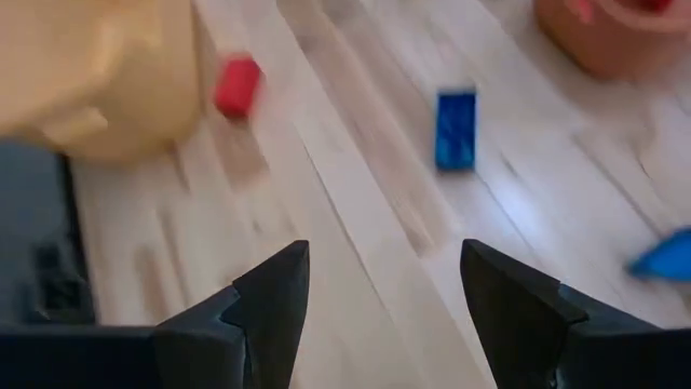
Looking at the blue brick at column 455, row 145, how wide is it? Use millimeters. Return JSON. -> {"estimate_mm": 30}
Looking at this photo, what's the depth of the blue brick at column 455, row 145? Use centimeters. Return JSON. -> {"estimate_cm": 28.7}
